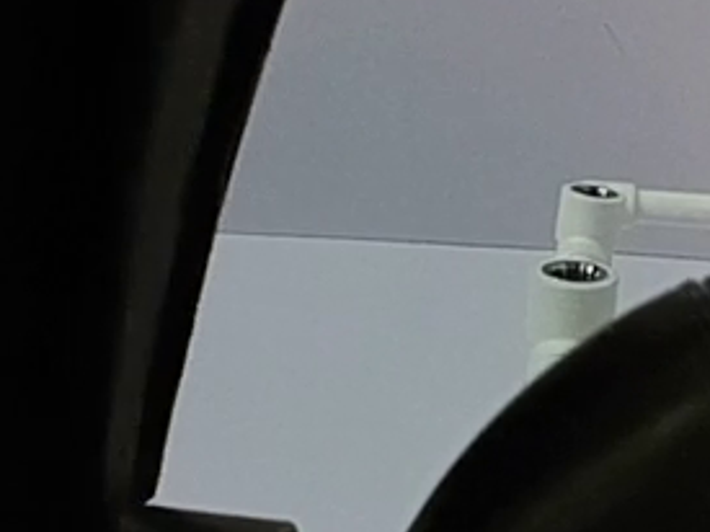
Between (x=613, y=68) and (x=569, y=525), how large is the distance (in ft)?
2.466

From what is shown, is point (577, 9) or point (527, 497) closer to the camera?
point (527, 497)

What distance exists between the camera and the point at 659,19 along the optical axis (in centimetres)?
70.3

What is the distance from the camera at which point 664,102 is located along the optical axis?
0.756m

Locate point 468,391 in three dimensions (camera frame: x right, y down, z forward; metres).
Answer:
(0.101, 0.112, 0.774)

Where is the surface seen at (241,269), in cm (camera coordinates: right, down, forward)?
(-12.4, 0.4, 95.7)

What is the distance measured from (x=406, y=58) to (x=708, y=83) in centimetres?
27.7

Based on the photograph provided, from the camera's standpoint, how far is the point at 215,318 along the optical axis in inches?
35.48

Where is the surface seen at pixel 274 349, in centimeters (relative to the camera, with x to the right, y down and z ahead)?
(-7.8, 8.1, 85.4)

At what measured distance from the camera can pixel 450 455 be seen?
72.2cm

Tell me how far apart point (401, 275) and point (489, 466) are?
84.9 centimetres

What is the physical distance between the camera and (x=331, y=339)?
0.852 metres

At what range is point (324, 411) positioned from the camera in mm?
783

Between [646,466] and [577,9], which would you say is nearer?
[646,466]

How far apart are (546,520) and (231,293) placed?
88.6cm

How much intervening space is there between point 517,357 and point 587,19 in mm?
313

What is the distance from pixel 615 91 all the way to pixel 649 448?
0.763 m

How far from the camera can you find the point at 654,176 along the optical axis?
0.812m

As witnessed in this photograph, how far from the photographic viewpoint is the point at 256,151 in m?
0.922

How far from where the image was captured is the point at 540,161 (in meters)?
0.836
